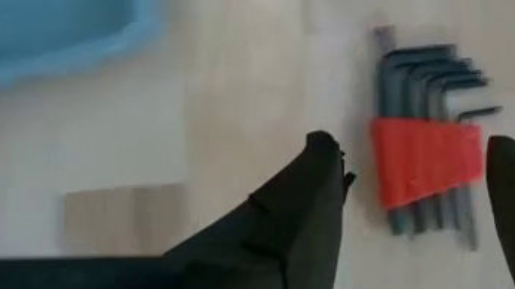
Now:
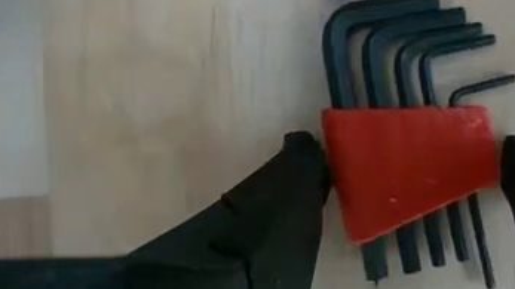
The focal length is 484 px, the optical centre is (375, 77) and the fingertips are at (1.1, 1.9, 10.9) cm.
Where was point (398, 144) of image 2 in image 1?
[418, 143]
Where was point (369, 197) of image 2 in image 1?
[397, 178]
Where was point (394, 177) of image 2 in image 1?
[414, 165]
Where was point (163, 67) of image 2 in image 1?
[265, 94]
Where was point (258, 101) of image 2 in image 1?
[329, 117]
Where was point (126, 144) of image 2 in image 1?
[239, 146]
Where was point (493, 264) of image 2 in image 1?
[477, 232]
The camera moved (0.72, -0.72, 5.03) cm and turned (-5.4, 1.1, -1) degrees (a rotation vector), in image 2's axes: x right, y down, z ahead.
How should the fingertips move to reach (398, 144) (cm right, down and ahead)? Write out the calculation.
In image 1: (418, 143)
Lens distortion: small
Without the rotation = (418, 143) rotated by (5.4, -1.1, 1) degrees = (408, 98)
Shift in y = 98 − 144 = -46 px
Pixels from centre = 98 − 77 = 21 px
Depth = (focal length × move down − pixels from centre × move ahead) / shift = (484 × (-0.72) − 21 × 5.03) / (-46) = (-348.48 − 105.63) / (-46) = -454.11 / (-46) = 9.9 cm
Right of the camera = (x − centre x) × depth / focal length = (398 − 375) × 9.9 / 484 = 0.5 cm
Down from the camera = (y − centre y) × depth / focal length = (144 − 77) × 9.9 / 484 = 1.4 cm
Offset = (right, down, depth) − fingertips = (0.5, 1.4, 9.9) − (1.1, 1.9, 10.9) = (-0.6, -0.5, -1.0) cm
Is that point where the fingertips would close? yes
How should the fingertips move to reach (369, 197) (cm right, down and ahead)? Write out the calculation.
In image 1: (397, 178)
Lens distortion: small
Without the rotation = (397, 178) rotated by (5.4, -1.1, 1) degrees = (386, 131)
Shift in y = 131 − 197 = -66 px
Pixels from centre = 131 − 77 = 54 px
Depth = (focal length × move down − pixels from centre × move ahead) / shift = (484 × (-0.72) − 54 × 5.03) / (-66) = (-348.48 − 271.62) / (-66) = -620.1 / (-66) = 9.4 cm
Right of the camera = (x − centre x) × depth / focal length = (369 − 375) × 9.4 / 484 = -0.1 cm
Down from the camera = (y − centre y) × depth / focal length = (197 − 77) × 9.4 / 484 = 2.3 cm
Offset = (right, down, depth) − fingertips = (-0.1, 2.3, 9.4) − (1.1, 1.9, 10.9) = (-1.2, 0.4, -1.5) cm
Is that point where the fingertips would close? yes
